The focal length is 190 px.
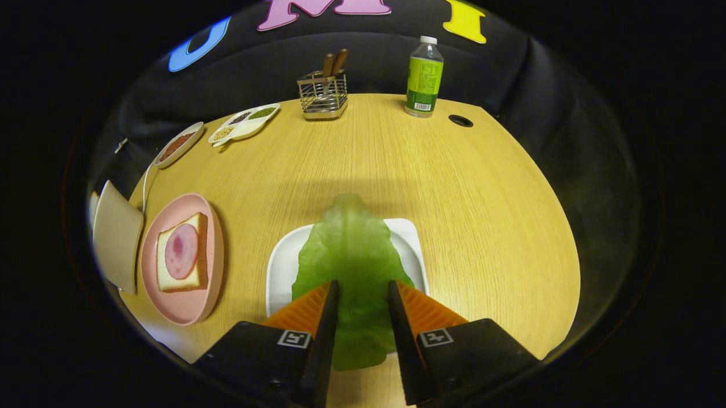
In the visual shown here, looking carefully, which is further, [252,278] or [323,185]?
[323,185]

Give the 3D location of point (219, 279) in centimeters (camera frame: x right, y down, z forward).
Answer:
(-14.8, 8.5, 13.6)

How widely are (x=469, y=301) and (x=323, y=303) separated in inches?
5.10

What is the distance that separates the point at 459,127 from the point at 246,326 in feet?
1.414

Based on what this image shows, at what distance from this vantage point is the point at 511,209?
0.624 feet

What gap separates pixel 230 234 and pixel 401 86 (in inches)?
23.90

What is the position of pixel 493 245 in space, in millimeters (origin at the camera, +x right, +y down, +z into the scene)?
(140, 49, 164)

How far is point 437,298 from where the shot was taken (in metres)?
0.137

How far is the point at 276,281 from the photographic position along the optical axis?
0.491 feet

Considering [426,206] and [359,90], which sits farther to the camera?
[359,90]

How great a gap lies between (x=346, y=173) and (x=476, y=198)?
168 mm

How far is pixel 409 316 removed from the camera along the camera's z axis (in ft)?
0.287

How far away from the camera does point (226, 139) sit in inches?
11.82

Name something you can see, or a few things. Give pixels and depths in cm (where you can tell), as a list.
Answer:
- small oval dish (178,144)
- pink plate (208,267)
- large green leaf (350,256): 15.4 cm
- green bottle (424,79): 25.1 cm
- wooden table (482,198): 20.3 cm
- beige toaster (115,235)

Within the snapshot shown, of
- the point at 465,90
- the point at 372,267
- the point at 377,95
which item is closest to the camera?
the point at 372,267

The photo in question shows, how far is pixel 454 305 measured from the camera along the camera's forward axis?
0.429ft

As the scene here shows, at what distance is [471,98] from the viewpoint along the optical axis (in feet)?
1.649

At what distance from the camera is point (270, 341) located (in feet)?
0.172
